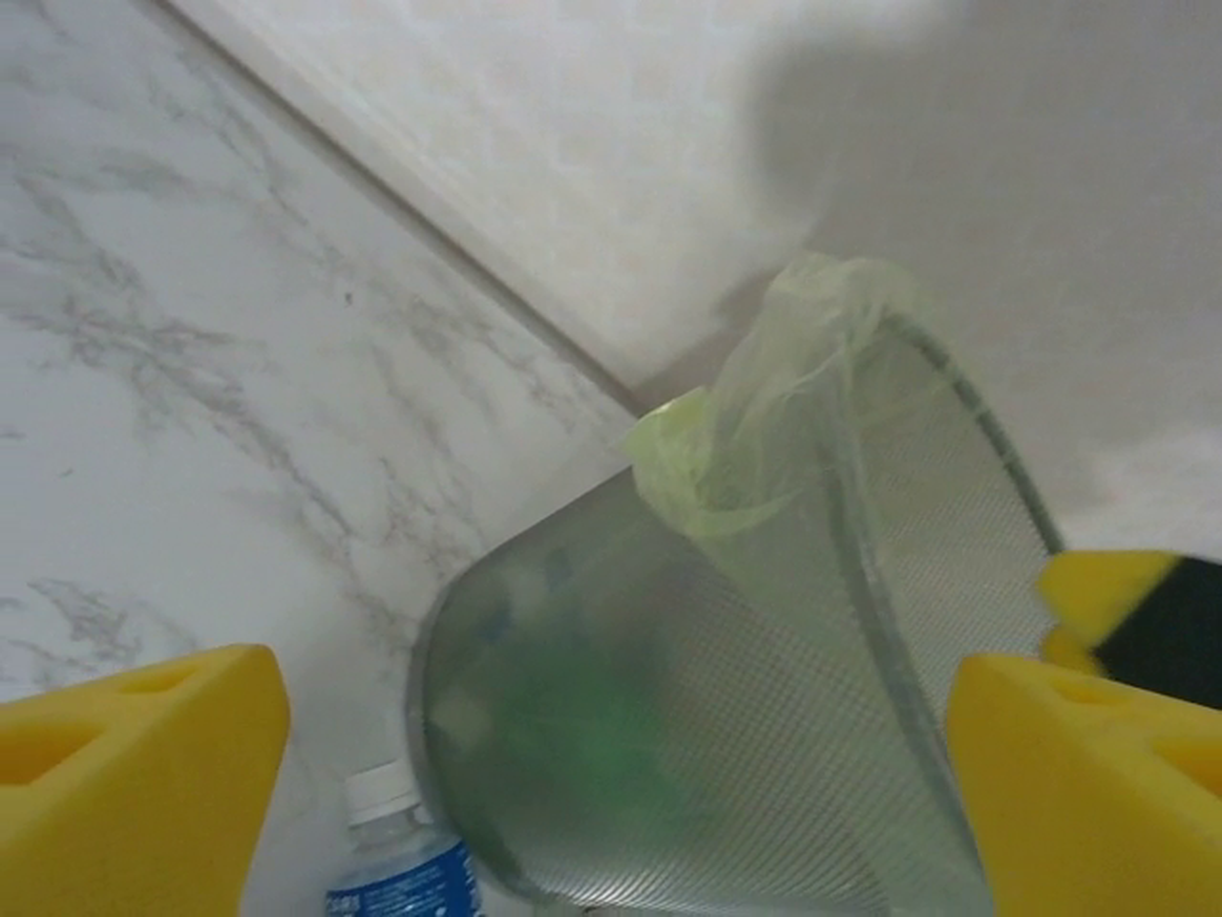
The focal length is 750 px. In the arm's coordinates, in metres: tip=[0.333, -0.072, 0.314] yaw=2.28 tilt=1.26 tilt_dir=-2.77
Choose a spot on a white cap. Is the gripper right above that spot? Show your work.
White cap: at (379, 791)
Spot straight below the gripper: (21, 855)
Offset right in the picture ≈ 0.115 m
Offset up in the picture ≈ 0.032 m
Picture right, in the arm's axes = (cos(yaw), sin(yaw)) = (cos(2.28), sin(2.28)) = (-0.651, 0.759)
Picture up, in the arm's axes = (-sin(yaw), cos(yaw)) = (-0.759, -0.651)
Move = offset right * picture right + offset up * picture up = 0.115 * (-0.651, 0.759) + 0.032 * (-0.759, -0.651) = (-0.099, 0.066) m
Goal = tip + move = (0.333, -0.072) + (-0.099, 0.066) = (0.234, -0.006) m
Distance to move = sqrt((-0.099)^2 + 0.066^2) = 0.119 m
Lined up (within 0.02 m)? 0.119 >= 0.02, so no
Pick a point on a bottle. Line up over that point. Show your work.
Bottle: at (413, 870)
Spot straight below the gripper: (21, 855)
Offset right in the picture ≈ 0.128 m
Offset up in the picture ≈ 0.001 m
Picture right, in the arm's axes = (cos(yaw), sin(yaw)) = (cos(2.28), sin(2.28)) = (-0.651, 0.759)
Picture up, in the arm's axes = (-sin(yaw), cos(yaw)) = (-0.759, -0.651)
Move = offset right * picture right + offset up * picture up = 0.128 * (-0.651, 0.759) + 0.001 * (-0.759, -0.651) = (-0.084, 0.097) m
Goal = tip + move = (0.333, -0.072) + (-0.084, 0.097) = (0.249, 0.025) m
Distance to move = sqrt((-0.084)^2 + 0.097^2) = 0.128 m
Lined up already (within 0.02 m)? 0.128 >= 0.02, so no
